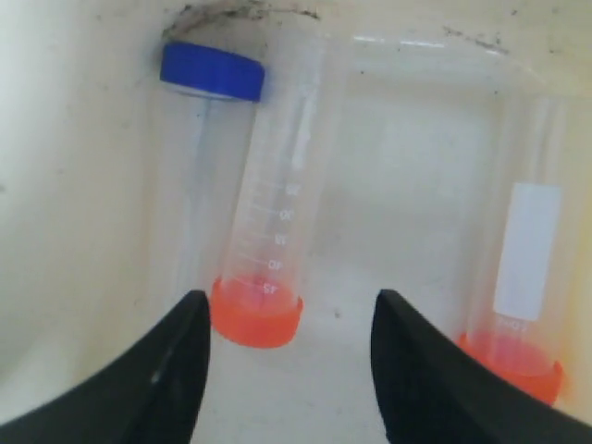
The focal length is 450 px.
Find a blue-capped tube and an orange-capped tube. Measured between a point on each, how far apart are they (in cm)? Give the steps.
Blue-capped tube: at (213, 72), depth: about 14.0 cm
Orange-capped tube: at (257, 319), depth: about 15.8 cm
Offset across the image: about 8.1 cm
Depth offset = 15.8 - 14.0 = 1.8 cm
Distance = sqrt(offset across the image^2 + depth offset^2) = sqrt(8.1^2 + 1.8^2) = 8.3 cm
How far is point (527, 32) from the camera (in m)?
0.14
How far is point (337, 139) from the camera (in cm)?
16.6
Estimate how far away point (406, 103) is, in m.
0.16
